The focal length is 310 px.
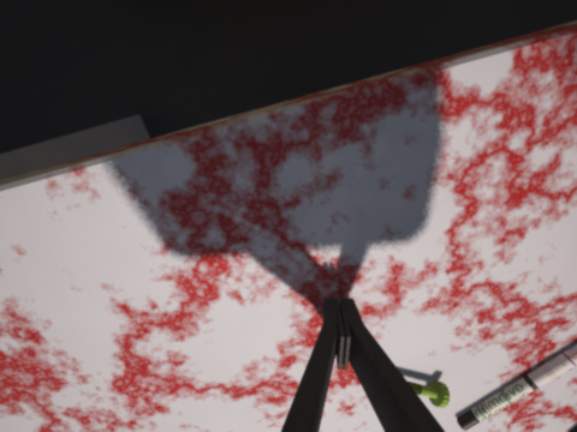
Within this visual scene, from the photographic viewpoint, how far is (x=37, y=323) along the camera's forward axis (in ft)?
0.524

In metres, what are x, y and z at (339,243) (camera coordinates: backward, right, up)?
(-0.147, 0.025, -0.013)

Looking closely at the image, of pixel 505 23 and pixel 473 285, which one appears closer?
pixel 473 285

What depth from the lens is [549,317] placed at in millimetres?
173

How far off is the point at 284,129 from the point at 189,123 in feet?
2.746

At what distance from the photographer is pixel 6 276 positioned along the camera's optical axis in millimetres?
148

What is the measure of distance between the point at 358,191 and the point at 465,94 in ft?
0.187

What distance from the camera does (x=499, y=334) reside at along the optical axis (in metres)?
0.177

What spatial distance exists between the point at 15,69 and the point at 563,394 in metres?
1.185

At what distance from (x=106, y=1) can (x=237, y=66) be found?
0.332 metres

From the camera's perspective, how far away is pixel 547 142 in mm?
129

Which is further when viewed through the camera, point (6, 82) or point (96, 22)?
point (6, 82)

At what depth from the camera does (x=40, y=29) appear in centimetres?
77.7

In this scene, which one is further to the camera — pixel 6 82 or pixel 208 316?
pixel 6 82

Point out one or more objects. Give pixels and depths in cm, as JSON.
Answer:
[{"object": "pen", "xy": [551, 370], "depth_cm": 18.3}, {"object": "bolt", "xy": [434, 393], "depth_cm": 18.3}]

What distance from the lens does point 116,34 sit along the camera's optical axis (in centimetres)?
78.5

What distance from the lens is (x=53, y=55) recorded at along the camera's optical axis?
802 mm

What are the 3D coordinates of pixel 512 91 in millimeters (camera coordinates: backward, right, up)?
(-120, 91, 50)
